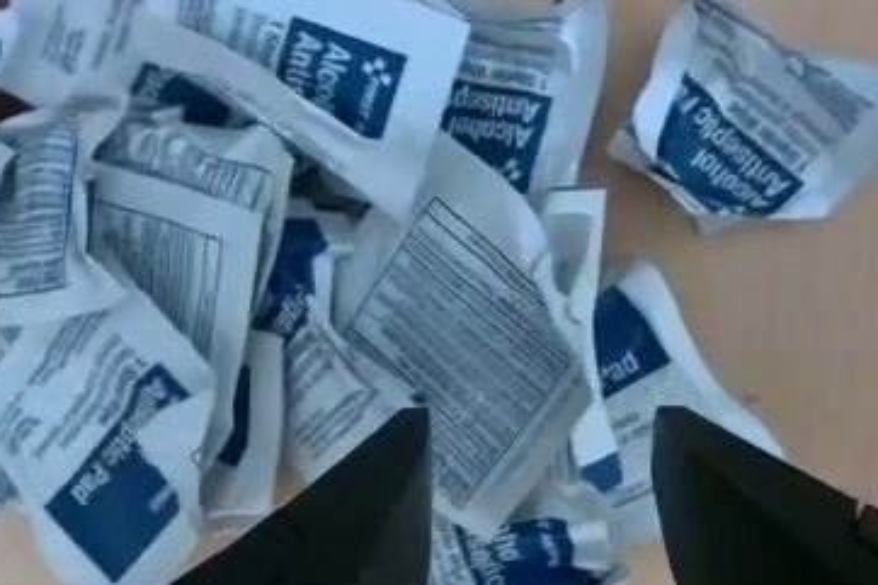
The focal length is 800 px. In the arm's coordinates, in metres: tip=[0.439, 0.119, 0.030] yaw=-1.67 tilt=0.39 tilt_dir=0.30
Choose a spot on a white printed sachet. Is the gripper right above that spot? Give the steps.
White printed sachet: at (767, 125)
Spot straight below the gripper: (566, 440)
Error right in the image ≈ 0.033 m
Error up in the image ≈ 0.053 m
Image right, in the arm's axes = (cos(yaw), sin(yaw)) = (cos(-1.67), sin(-1.67)) = (-0.099, -0.995)
Image up, in the arm's axes = (-sin(yaw), cos(yaw)) = (0.995, -0.099)
Move = error right × image right + error up × image up = 0.033 × (-0.099, -0.995) + 0.053 × (0.995, -0.099) = (0.049, -0.038) m
Target = tip + move = (0.439, 0.119) + (0.049, -0.038) = (0.488, 0.081) m
Distance to move = √(0.049² + (-0.038)²) = 0.062 m
Lined up (within 0.02 m)? 0.062 ≥ 0.02, so no
